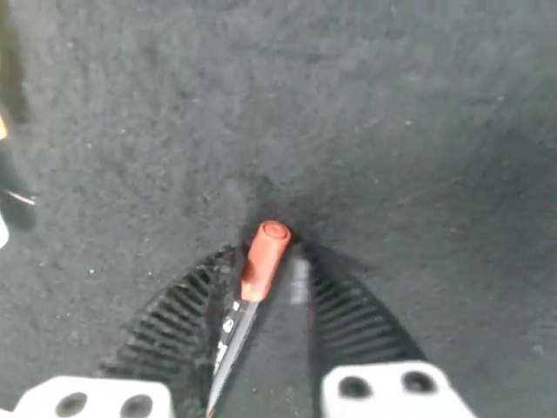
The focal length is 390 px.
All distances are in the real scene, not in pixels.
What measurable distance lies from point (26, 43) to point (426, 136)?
100 mm

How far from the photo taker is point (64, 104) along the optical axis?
104 mm

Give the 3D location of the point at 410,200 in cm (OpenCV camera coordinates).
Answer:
(3.2, -0.2, 10.3)

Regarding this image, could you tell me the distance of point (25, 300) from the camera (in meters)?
0.15

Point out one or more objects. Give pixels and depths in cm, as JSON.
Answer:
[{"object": "thin red-capped pen", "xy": [260, 261], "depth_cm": 11.4}]

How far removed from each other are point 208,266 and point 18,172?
6.5 centimetres

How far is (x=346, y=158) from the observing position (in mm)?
99

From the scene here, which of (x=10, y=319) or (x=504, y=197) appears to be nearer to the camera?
(x=504, y=197)

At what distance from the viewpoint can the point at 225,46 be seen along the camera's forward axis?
0.09 metres

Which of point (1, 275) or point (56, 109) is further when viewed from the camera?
point (1, 275)

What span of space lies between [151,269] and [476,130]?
0.345 ft

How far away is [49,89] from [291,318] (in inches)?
3.85

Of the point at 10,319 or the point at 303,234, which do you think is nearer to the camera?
the point at 303,234

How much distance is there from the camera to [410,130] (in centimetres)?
9.3

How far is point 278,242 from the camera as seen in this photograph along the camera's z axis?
110 mm

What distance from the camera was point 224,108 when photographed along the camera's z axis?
0.10 m

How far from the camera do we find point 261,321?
13.6 cm

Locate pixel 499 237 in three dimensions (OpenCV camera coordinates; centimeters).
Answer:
(5.6, 0.7, 10.5)
